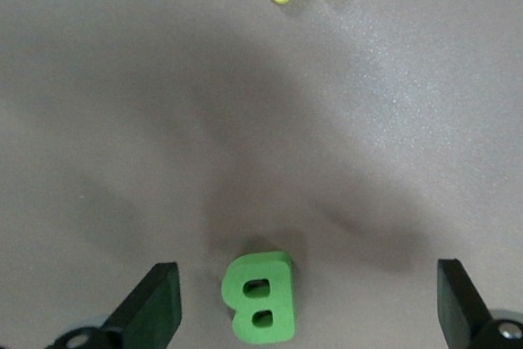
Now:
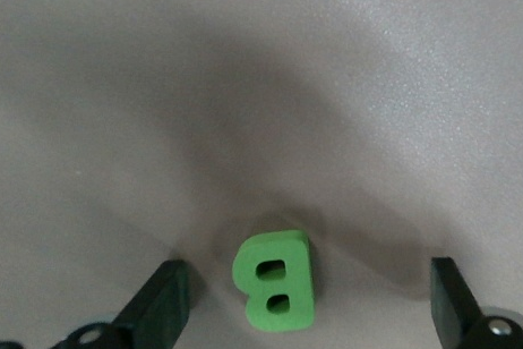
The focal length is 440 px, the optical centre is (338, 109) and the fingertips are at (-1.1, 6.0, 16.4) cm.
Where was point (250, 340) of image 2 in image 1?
out of view
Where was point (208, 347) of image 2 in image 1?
out of view
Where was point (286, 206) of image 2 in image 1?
[271, 229]
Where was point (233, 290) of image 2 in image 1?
[221, 305]
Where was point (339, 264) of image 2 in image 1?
[320, 280]
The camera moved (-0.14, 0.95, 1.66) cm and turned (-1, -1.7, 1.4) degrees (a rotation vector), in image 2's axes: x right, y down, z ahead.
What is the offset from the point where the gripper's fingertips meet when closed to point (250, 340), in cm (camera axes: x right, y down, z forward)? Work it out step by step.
In image 1: out of view, so can't triangulate
Estimated depth ≈ 14.8 cm
Right of the camera = (x − centre x) × depth / focal length = (250 − 338) × 14.8 / 440 = -3.0 cm
Down from the camera = (y − centre y) × depth / focal length = (340 − 109) × 14.8 / 440 = 7.8 cm
Offset = (right, down, depth) − fingertips = (-3.0, 7.8, 14.8) − (-1.1, 6.0, 16.4) = (-1.9, 1.8, -1.6) cm
Between the fingers? maybe
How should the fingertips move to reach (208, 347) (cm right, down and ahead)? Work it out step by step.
In image 1: out of view, so can't triangulate
Estimated depth ≈ 14.7 cm
Right of the camera = (x − centre x) × depth / focal length = (208 − 338) × 14.7 / 440 = -4.3 cm
Down from the camera = (y − centre y) × depth / focal length = (347 − 109) × 14.7 / 440 = 8.0 cm
Offset = (right, down, depth) − fingertips = (-4.3, 8.0, 14.7) − (-1.1, 6.0, 16.4) = (-3.2, 2.0, -1.7) cm
Between the fingers? no
